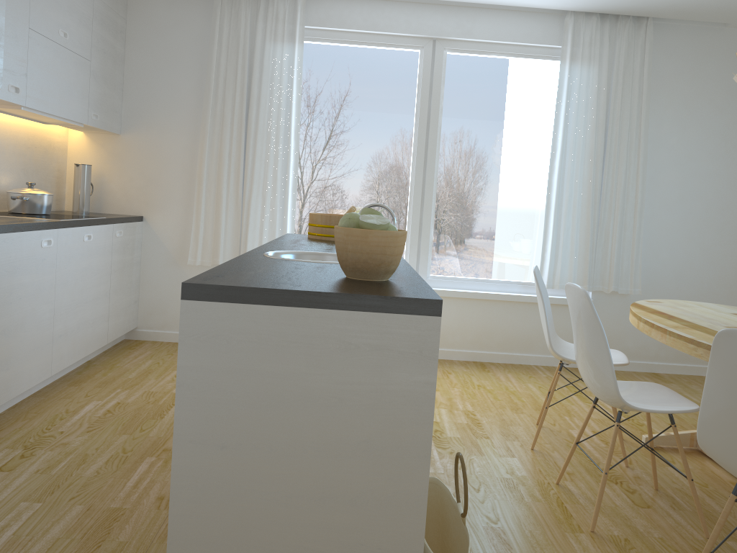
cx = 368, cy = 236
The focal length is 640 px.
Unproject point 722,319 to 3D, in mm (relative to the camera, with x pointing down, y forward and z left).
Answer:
(400, 3065, -1702)

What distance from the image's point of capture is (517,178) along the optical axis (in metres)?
4.99

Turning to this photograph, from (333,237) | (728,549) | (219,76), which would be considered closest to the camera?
(728,549)

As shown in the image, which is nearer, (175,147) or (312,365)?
(312,365)

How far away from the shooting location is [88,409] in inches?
130

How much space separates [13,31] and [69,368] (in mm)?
1977

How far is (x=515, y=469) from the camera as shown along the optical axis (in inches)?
114

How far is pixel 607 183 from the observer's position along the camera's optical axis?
4845 millimetres

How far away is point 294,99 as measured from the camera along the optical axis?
476 cm

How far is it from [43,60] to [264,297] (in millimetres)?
2860

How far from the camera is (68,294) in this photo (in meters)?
3.62

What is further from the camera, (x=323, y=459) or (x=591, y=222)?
(x=591, y=222)

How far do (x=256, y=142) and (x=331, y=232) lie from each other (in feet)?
5.23

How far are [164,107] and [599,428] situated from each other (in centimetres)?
371

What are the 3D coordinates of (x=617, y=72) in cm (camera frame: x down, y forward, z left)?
(-124, 482, -189)

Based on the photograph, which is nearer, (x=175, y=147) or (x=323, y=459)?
(x=323, y=459)

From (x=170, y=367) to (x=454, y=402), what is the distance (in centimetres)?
186

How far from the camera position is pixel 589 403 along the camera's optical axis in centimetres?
404

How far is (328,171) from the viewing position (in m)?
4.95

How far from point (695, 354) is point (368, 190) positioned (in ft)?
9.61

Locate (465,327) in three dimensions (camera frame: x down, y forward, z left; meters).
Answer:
(0.71, 4.95, -0.75)

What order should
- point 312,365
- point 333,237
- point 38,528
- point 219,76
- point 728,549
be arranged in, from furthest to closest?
point 219,76 → point 333,237 → point 728,549 → point 38,528 → point 312,365

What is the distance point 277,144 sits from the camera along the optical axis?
4743 mm
